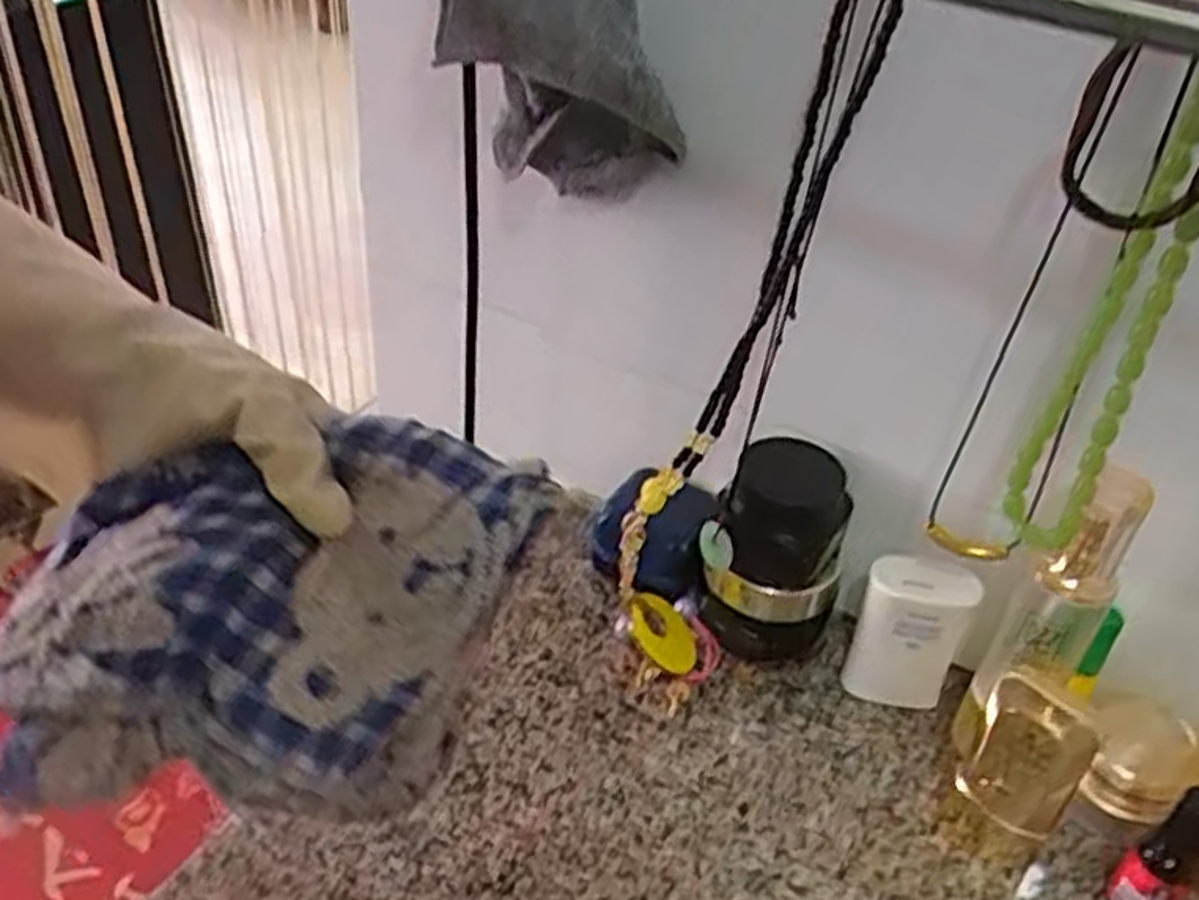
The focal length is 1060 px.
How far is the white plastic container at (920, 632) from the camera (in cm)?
58.6
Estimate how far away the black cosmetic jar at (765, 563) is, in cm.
60.5
